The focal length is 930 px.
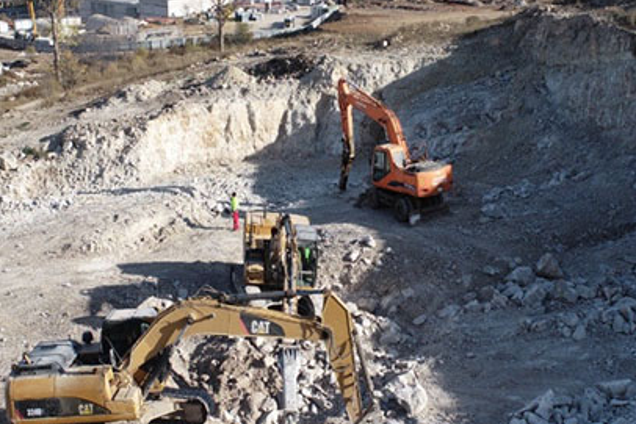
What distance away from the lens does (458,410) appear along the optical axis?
547 inches

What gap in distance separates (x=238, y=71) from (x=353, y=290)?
1142 centimetres

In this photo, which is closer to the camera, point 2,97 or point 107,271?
point 107,271

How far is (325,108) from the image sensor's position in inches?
1052

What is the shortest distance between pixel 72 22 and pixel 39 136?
4000 centimetres

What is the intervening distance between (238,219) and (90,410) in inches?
411

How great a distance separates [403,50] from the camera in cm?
2893

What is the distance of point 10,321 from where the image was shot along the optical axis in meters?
16.2

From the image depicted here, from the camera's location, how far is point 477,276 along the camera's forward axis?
18.2 m

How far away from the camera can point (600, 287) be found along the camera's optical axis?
1721 centimetres

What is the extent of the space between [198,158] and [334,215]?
18.9 ft

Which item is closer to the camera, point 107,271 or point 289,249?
point 289,249

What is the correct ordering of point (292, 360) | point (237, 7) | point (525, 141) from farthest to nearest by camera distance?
point (237, 7)
point (525, 141)
point (292, 360)

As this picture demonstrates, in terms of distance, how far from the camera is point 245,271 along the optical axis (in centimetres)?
1666

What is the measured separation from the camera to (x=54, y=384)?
10912mm

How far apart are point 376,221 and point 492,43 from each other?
33.5 feet

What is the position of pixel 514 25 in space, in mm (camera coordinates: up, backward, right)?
(5579, -28020, 5898)

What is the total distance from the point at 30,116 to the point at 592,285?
725 inches

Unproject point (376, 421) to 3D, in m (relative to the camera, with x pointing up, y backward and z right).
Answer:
(-2.92, -12.85, 0.82)

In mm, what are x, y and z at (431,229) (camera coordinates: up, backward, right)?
(-377, -20099, 2460)

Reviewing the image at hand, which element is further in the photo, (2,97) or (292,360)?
(2,97)

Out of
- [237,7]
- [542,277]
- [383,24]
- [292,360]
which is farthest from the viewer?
[237,7]

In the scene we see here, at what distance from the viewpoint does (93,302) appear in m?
17.0
